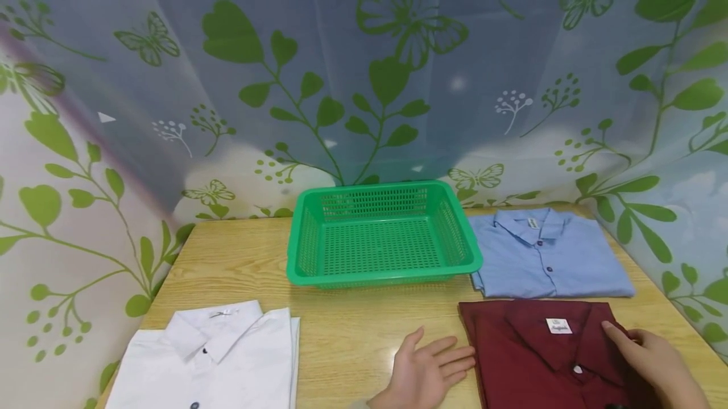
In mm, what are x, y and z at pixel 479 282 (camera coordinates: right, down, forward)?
(225, 169, 557)

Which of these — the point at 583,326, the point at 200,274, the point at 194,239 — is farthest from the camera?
the point at 194,239

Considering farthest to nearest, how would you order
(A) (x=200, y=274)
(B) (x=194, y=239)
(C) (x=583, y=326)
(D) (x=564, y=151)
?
(B) (x=194, y=239) → (A) (x=200, y=274) → (D) (x=564, y=151) → (C) (x=583, y=326)

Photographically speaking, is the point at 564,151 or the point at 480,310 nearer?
the point at 480,310

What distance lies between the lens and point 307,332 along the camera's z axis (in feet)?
1.706

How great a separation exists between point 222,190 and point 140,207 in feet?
0.510

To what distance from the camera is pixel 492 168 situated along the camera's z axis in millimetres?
596

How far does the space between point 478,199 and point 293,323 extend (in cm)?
51.7

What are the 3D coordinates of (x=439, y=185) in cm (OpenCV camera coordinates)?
(16.9, -4.9, 64.5)

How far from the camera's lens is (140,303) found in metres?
0.539

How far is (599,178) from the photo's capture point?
62.2 cm

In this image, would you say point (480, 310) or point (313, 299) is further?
point (313, 299)

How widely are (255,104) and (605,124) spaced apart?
2.042ft

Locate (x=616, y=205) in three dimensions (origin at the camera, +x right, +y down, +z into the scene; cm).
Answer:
(54.9, 0.2, 62.3)

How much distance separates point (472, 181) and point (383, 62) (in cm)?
34.6

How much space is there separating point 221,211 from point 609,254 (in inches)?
34.13

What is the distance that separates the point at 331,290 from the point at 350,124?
36.3cm

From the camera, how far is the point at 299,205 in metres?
0.619

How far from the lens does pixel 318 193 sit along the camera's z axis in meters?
0.654

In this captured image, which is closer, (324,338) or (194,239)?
(324,338)

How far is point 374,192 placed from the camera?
0.668 m

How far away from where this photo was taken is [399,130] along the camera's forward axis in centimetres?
54.3

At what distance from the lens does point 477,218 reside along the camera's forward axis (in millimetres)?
669
